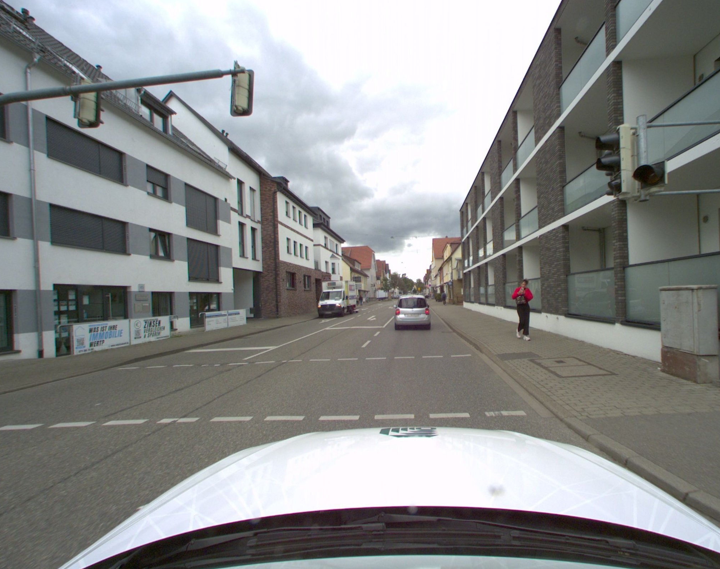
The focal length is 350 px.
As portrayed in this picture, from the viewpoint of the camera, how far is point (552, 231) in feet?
33.8

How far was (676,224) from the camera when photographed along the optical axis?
6644 mm

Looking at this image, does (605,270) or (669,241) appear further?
(605,270)

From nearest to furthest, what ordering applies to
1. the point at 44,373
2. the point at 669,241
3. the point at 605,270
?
the point at 669,241 < the point at 605,270 < the point at 44,373

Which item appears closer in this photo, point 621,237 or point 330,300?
point 621,237

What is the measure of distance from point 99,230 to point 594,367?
16456 mm

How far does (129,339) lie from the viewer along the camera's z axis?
13480 mm

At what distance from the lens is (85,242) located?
45.1ft

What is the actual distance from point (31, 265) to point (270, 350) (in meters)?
7.61

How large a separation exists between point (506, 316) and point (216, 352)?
12807 mm

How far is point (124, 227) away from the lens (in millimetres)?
15350

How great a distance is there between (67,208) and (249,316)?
48.6 feet

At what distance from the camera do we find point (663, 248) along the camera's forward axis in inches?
263

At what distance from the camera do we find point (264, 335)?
16242mm

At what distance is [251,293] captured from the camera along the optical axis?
27.1 meters

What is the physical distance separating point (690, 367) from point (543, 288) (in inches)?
278

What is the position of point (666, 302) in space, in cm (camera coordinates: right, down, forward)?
(484, 28, 489)

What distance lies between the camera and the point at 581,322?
8.55 metres

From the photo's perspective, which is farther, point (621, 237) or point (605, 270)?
point (605, 270)

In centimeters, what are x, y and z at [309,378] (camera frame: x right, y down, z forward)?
(-91, 175, 663)

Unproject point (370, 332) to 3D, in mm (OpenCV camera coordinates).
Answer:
(534, 2032, 14840)

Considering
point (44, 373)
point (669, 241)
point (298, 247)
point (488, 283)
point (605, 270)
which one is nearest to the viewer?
point (669, 241)

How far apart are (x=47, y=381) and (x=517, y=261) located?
591 inches
